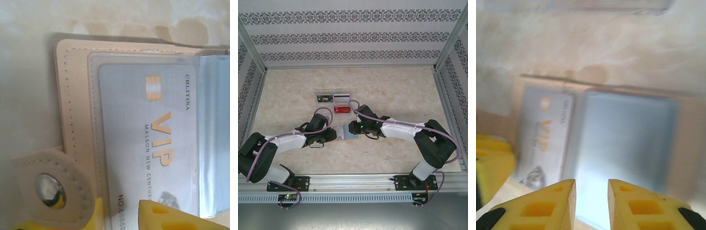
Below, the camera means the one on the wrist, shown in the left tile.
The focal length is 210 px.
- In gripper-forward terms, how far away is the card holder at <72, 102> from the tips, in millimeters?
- 12 millimeters
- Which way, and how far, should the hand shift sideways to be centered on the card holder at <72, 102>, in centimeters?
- 2.0 centimeters left
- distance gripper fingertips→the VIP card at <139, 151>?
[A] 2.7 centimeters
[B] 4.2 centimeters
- A
